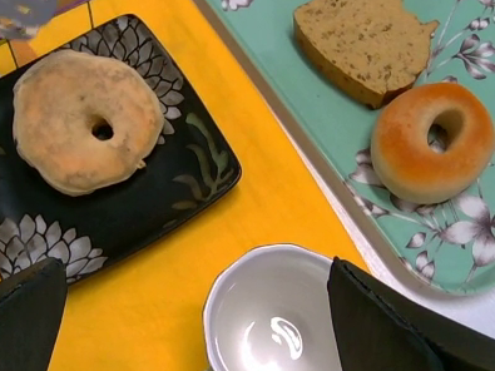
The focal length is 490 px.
Locate a plate with one point. Not visible? Then just say None. -> 179,178
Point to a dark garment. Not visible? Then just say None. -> None
